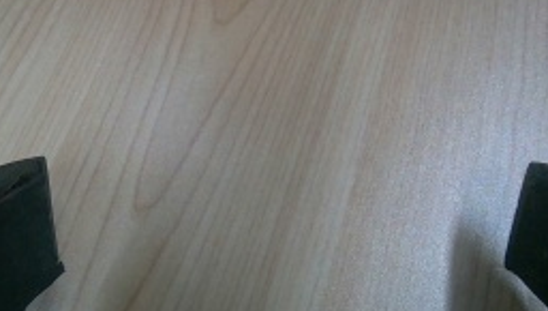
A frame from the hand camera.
The surface at (362, 82) vs the surface at (159, 305), which is nearer the lens? Return JSON. Answer: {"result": "surface at (159, 305)"}
Estimate the real-world distance between the surface at (457, 26) and the surface at (65, 86). [metres] Return JSON. Answer: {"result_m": 0.110}
Please tell me the depth of the surface at (56, 279) as seen from the camera. [metres] Return JSON. Answer: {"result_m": 0.104}
I'd like the distance from the camera to the surface at (292, 151). [metres] Return JSON. Answer: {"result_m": 0.117}
Say how far the surface at (159, 305) is from the surface at (362, 82). [metres] Return JSON. Answer: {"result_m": 0.075}
